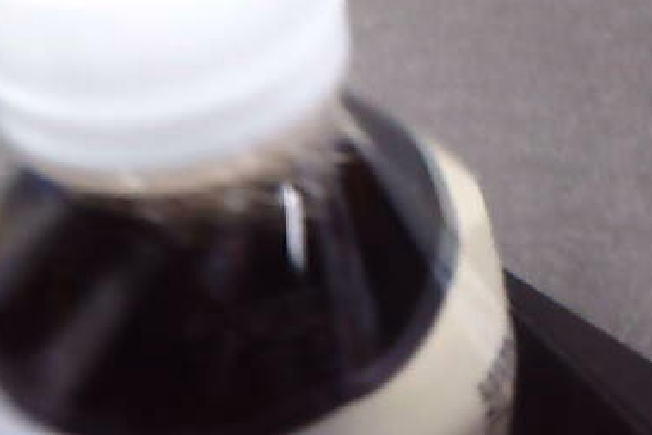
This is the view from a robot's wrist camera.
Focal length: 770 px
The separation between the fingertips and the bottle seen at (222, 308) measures 5.7 cm.
